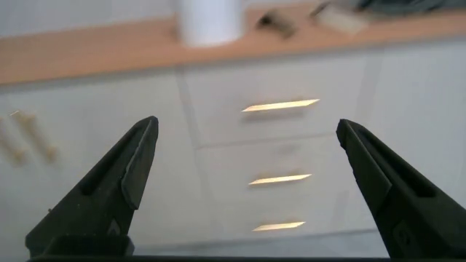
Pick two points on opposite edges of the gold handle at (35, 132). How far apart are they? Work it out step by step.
Real size ~ 12.9 cm
Endpoints: (18, 111), (55, 157)
Size in pixels = sqrt((55 - 18)**2 + (157 - 111)**2) = 59 px
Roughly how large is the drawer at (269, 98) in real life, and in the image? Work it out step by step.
Real size ~ 36.7 cm
Endpoints: (193, 106), (359, 90)
Size in pixels = sqrt((359 - 193)**2 + (106 - 90)**2) = 167 px
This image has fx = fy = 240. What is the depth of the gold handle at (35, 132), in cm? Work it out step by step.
Distance from the camera = focal length * real size / size in pixels = 240 * 12.9 / 59 = 52.5 cm
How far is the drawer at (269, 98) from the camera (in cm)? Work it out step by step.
Distance from the camera = focal length * real size / size in pixels = 240 * 36.7 / 167 = 52.7 cm
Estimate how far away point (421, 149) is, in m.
0.642
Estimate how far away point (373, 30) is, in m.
0.469
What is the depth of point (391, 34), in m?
0.451
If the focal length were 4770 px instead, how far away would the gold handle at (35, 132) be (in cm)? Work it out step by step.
Distance from the camera = focal length * real size / size in pixels = 4770 * 12.9 / 59 = 1042.9 cm
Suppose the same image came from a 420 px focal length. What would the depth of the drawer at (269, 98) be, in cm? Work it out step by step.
Distance from the camera = focal length * real size / size in pixels = 420 * 36.7 / 167 = 92.3 cm
